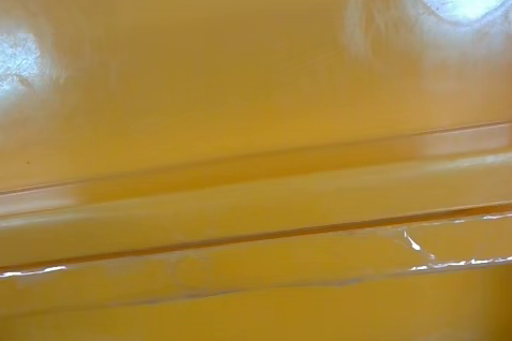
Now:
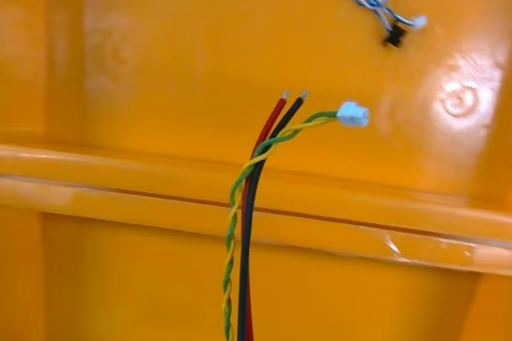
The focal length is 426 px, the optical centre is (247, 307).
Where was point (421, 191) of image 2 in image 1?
[442, 130]
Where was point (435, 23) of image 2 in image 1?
out of view
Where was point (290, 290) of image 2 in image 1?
[280, 324]
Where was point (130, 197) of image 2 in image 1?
out of view
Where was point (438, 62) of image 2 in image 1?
out of view
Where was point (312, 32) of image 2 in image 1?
out of view
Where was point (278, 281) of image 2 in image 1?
[260, 317]
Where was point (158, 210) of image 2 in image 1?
[13, 289]
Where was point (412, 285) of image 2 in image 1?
[460, 275]
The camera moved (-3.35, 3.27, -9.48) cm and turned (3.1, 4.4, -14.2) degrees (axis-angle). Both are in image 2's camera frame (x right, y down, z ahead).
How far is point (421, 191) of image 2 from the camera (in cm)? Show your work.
Match in image 1: (442, 130)
Lens distortion: small
Corrected for the turn = (442, 130) rotated by (-3.1, -4.4, 14.2) degrees = (433, 208)
Parallax in y = 208 - 191 = 17 px
Pixels from centre = 208 - 307 = -99 px
Depth = (focal length * move down - pixels from centre * move ahead) / parallax = (426 * 3.27 - (-99) * (-9.48)) / 17 = (1393.02 - 938.52) / 17 = 454.5 / 17 = 26.7 cm
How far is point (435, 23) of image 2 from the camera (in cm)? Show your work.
Match in image 1: out of view, so can't triangulate
Estimated depth: about 24.3 cm
